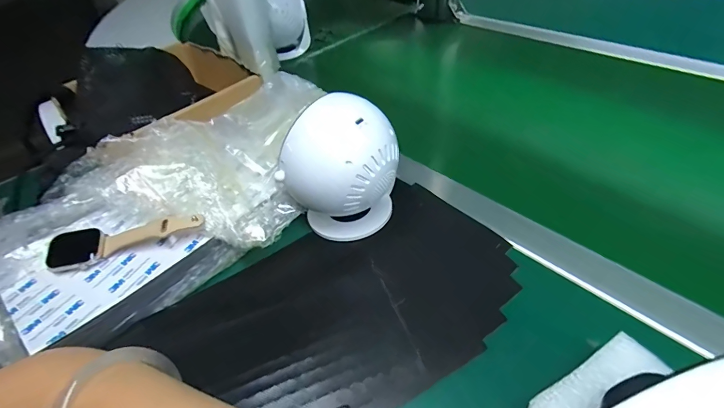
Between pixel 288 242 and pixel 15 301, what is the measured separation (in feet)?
0.72

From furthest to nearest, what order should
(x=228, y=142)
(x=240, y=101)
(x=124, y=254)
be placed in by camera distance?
(x=240, y=101), (x=228, y=142), (x=124, y=254)

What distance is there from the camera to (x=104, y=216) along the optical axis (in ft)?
1.17

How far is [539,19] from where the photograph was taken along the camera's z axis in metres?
0.82

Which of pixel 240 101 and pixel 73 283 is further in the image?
pixel 240 101

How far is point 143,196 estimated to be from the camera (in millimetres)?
346

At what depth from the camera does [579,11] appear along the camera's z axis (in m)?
0.85

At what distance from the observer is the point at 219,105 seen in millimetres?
426

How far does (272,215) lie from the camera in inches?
13.76

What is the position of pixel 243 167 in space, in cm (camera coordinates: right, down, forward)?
(-12.0, -3.7, 38.6)

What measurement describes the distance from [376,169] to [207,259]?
17.0cm

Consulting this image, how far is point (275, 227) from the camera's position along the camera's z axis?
34.2 centimetres

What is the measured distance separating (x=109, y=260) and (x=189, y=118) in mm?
161

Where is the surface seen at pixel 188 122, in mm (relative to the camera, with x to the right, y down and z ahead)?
(-180, -84, 393)

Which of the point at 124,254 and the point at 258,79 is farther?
the point at 258,79

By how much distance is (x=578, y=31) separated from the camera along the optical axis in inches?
34.93

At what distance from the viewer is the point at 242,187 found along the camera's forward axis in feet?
1.20

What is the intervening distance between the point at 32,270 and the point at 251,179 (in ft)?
0.63

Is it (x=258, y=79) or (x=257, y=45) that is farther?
(x=257, y=45)

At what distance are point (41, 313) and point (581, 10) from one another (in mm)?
1056

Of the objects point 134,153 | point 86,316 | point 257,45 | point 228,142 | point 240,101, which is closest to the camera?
point 86,316

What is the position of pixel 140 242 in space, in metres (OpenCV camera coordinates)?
(-0.190, 0.033, 0.325)

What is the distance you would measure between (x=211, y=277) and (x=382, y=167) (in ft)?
0.61
